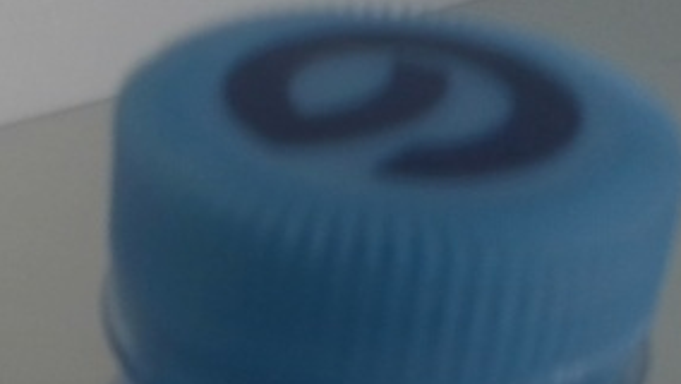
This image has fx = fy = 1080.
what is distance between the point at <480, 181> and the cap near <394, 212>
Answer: ~4.0 cm
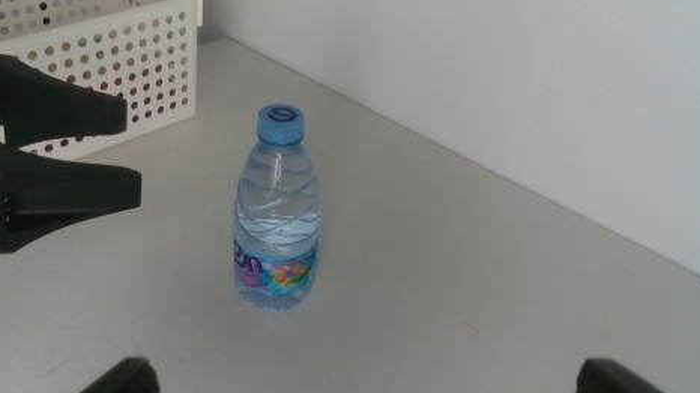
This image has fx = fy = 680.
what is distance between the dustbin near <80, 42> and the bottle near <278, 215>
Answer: ~26.4 cm
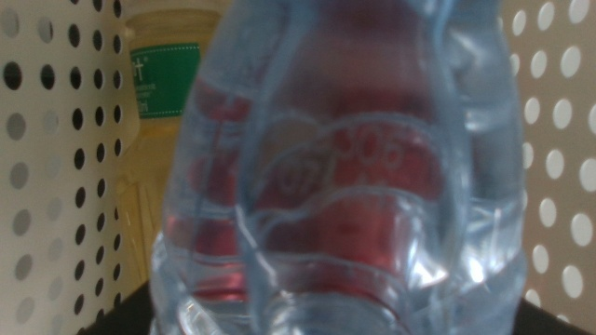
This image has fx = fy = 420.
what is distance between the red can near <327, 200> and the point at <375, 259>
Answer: ~3.2 cm
